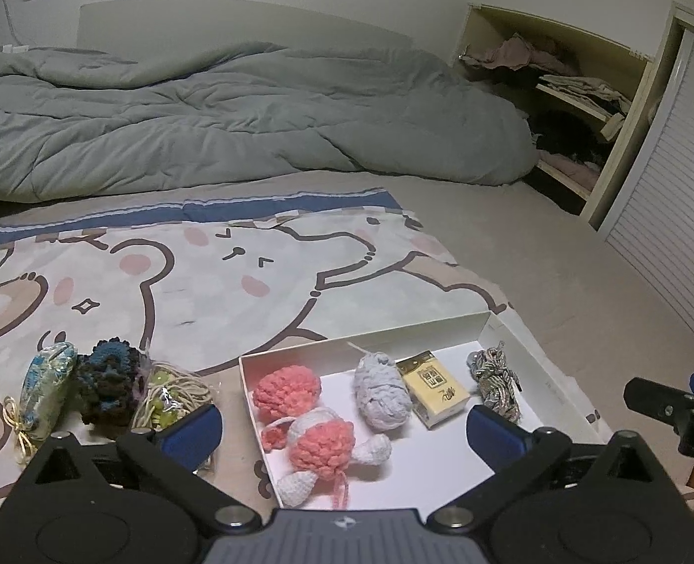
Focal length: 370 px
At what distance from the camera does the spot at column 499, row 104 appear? 107.0 cm
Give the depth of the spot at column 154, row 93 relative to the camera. 75.3 cm
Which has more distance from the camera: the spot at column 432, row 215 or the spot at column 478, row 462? the spot at column 432, row 215
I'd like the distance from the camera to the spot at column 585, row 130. 111.7 cm
